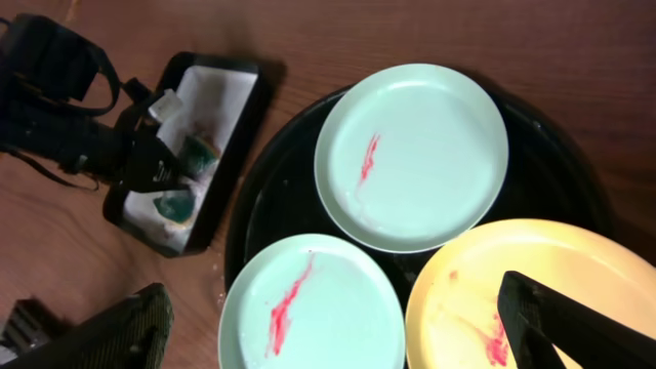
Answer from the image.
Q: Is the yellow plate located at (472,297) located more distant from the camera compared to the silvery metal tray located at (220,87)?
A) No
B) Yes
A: A) No
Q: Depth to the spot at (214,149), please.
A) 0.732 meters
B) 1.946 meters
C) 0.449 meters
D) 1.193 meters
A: C) 0.449 meters
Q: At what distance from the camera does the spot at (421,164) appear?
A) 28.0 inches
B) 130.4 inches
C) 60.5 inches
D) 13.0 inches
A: D) 13.0 inches
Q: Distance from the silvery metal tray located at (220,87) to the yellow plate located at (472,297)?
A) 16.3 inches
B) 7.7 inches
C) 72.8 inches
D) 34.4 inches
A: A) 16.3 inches
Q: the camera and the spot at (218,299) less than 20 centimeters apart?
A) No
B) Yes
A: A) No
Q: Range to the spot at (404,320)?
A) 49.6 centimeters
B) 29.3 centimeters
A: B) 29.3 centimeters
